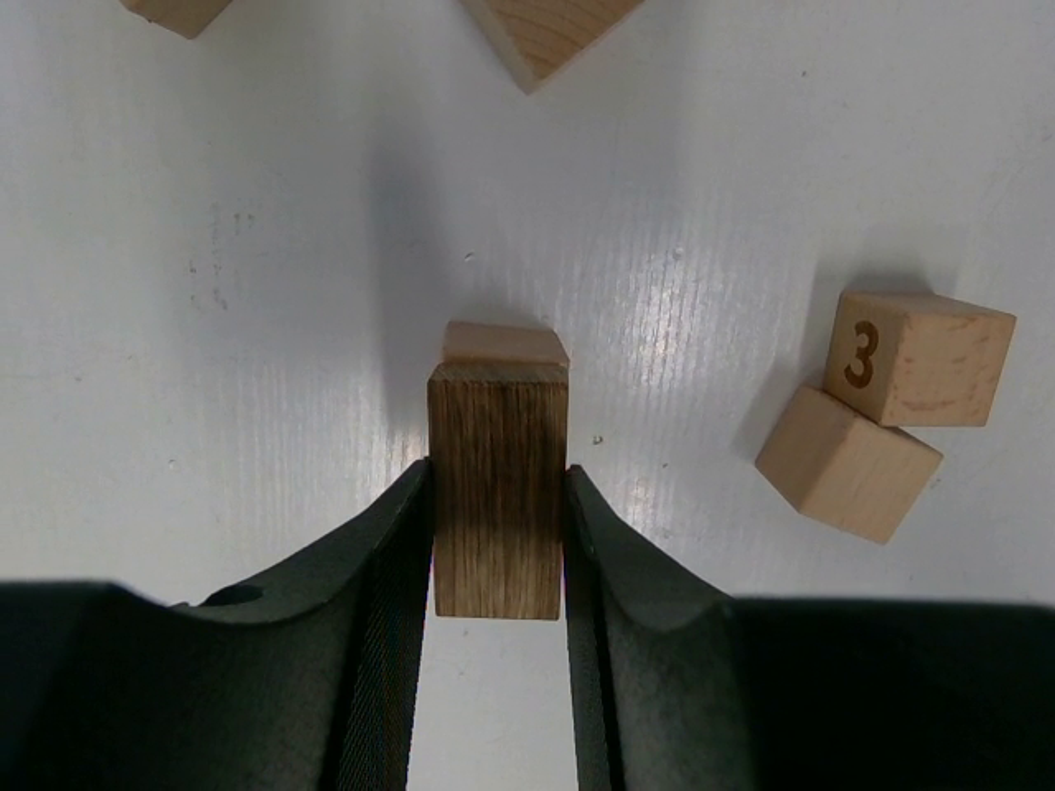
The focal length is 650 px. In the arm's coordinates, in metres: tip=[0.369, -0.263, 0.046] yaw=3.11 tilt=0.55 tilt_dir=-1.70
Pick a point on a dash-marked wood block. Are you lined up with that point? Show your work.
Dash-marked wood block: at (914, 358)
Going straight down, the gripper lands at: (499, 476)
Error right in the image ≈ 0.102 m
Error up in the image ≈ 0.024 m
Image right, in the arm's axes = (cos(yaw), sin(yaw)) = (cos(3.11), sin(3.11)) = (-1.000, 0.032)
Image up, in the arm's axes = (-sin(yaw), cos(yaw)) = (-0.032, -1.000)
Move = error right × image right + error up × image up = 0.102 × (-1.000, 0.032) + 0.024 × (-0.032, -1.000) = (-0.103, -0.021) m
New position = tip + move = (0.369, -0.263) + (-0.103, -0.021) = (0.266, -0.284) m
Distance to move = √((-0.103)² + (-0.021)²) = 0.105 m
Lined up (within 0.02 m)? 0.105 ≥ 0.02, so no
